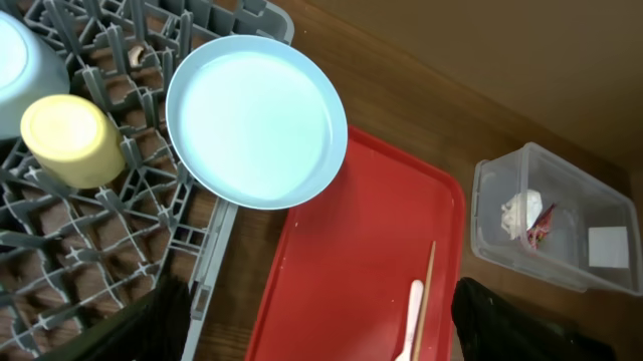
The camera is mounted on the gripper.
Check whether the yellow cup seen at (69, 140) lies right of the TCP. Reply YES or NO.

NO

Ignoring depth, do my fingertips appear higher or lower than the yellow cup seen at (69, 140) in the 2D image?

lower

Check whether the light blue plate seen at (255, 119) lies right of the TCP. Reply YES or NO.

NO

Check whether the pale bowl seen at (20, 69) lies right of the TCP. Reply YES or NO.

NO

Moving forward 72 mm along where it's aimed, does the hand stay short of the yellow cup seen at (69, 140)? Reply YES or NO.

YES

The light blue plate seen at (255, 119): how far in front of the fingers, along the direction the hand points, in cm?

~26.5 cm

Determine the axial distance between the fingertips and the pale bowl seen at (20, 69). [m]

~0.213 m

